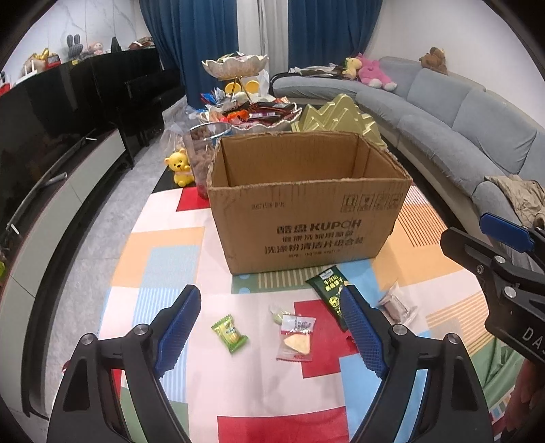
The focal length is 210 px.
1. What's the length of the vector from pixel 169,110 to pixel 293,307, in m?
0.530
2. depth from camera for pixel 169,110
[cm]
42.9
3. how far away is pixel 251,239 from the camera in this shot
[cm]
24.2
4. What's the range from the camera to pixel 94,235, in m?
0.942
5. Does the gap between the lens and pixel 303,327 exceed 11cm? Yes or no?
Yes
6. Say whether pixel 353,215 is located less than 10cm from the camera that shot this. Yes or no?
No
